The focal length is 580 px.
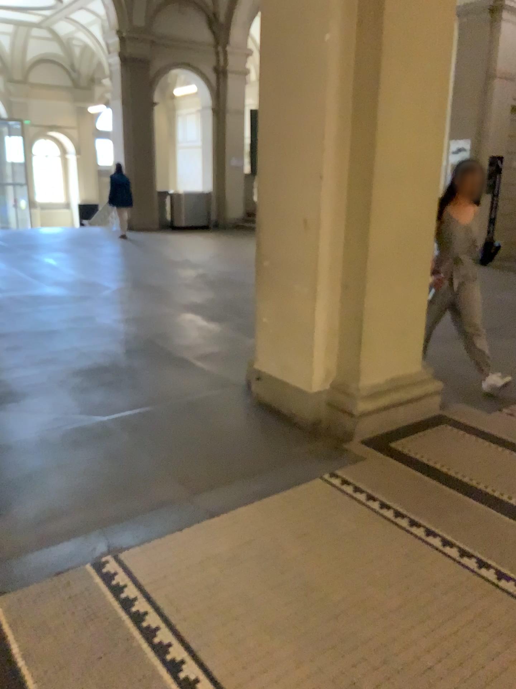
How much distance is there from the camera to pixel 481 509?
2.51m

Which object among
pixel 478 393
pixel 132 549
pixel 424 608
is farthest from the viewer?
pixel 478 393

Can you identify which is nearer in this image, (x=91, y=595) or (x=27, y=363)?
(x=91, y=595)

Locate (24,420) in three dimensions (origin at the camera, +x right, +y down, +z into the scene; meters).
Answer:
(-1.37, 0.45, 3.38)

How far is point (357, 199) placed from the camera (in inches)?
120

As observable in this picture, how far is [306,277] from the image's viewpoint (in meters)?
3.17

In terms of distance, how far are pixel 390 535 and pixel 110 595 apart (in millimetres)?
1089

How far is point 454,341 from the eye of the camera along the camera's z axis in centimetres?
479

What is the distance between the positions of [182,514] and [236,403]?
1.32 metres

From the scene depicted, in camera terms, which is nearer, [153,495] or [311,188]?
[153,495]

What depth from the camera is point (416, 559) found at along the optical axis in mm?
2160

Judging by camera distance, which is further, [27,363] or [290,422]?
[27,363]

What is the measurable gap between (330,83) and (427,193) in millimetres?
806

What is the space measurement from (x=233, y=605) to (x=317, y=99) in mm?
2357

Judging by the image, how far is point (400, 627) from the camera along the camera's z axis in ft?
6.02

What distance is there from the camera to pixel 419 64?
2920mm

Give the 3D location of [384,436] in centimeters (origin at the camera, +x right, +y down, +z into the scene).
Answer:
(70, 52, 322)

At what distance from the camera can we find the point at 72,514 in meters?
2.43

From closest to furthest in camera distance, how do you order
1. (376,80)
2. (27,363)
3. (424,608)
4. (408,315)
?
1. (424,608)
2. (376,80)
3. (408,315)
4. (27,363)

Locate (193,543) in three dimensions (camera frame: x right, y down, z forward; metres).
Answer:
(-0.25, 0.78, 2.24)

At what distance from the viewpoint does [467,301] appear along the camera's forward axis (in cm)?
395

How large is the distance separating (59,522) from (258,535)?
2.70 feet

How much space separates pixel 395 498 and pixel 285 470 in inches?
21.7
